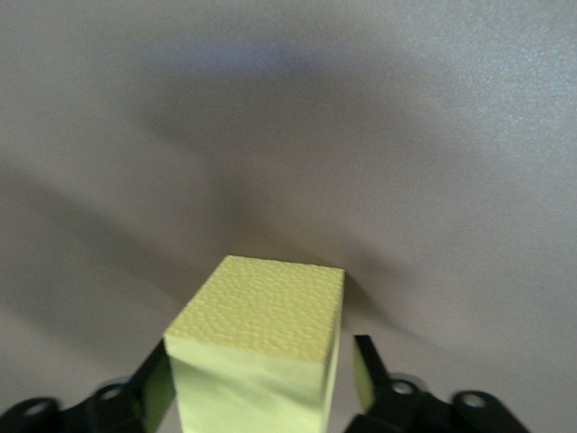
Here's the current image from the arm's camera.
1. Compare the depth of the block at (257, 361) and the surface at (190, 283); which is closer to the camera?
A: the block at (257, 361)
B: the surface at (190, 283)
A
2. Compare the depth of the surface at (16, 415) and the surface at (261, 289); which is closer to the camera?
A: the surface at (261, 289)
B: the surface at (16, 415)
B
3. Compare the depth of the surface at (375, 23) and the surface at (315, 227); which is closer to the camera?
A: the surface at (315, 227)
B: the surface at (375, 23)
B
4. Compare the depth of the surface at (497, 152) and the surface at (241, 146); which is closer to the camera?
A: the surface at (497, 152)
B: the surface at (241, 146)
A
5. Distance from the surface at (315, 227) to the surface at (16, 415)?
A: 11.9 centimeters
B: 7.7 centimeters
A
